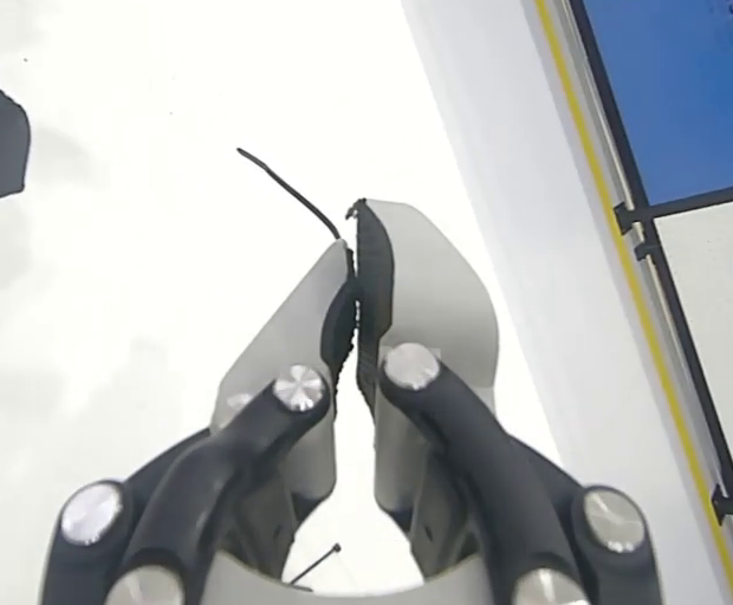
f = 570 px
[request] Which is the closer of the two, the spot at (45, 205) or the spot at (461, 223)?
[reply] spot at (45, 205)
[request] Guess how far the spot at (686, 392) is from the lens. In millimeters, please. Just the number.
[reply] 2362
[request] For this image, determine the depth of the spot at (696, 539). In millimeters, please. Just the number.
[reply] 2264
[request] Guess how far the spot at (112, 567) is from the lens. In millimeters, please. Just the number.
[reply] 69
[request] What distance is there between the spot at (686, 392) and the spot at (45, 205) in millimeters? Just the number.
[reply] 2633
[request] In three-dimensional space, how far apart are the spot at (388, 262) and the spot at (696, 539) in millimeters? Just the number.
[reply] 2716
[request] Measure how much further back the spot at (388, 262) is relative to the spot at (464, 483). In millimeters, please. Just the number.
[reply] 34
